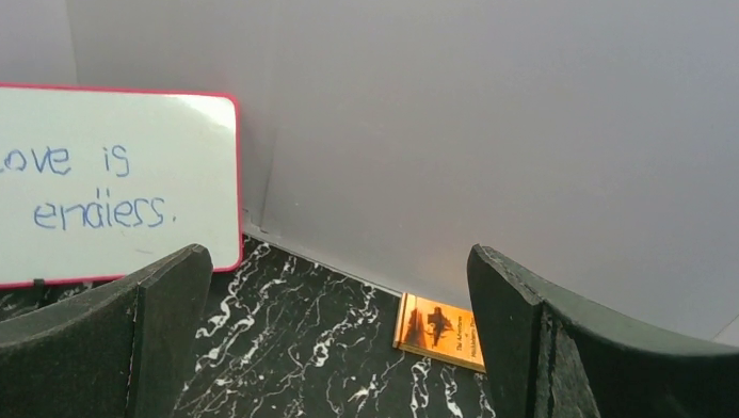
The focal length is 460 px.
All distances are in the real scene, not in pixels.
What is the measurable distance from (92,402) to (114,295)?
22mm

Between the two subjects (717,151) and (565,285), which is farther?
(565,285)

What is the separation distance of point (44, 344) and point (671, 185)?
2.455ft

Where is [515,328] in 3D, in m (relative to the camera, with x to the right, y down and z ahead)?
(0.033, 0.027, 0.106)

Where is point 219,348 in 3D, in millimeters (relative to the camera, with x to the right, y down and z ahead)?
(-225, 208, 688)

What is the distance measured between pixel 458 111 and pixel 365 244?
305mm

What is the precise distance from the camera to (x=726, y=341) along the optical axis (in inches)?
28.31

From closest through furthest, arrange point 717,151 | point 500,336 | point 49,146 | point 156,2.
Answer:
point 500,336, point 717,151, point 49,146, point 156,2

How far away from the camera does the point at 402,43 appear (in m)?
0.66

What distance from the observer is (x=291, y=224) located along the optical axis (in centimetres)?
88.2

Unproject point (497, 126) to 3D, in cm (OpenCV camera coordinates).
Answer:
(18.7, -12.1, 67.8)

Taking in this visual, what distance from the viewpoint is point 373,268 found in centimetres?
87.8

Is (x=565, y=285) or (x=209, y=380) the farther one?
(x=565, y=285)

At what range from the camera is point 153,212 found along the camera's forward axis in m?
0.73

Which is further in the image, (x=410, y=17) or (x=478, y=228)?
(x=478, y=228)

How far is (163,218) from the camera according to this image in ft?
2.42

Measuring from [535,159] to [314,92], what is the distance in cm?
35.7

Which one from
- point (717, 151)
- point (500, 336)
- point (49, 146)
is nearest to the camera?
point (500, 336)

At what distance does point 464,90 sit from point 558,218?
251 millimetres

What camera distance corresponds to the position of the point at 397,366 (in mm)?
737

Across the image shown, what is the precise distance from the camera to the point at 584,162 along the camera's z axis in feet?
2.19

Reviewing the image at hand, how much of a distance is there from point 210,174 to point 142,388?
0.70 m

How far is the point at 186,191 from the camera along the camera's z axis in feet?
2.46
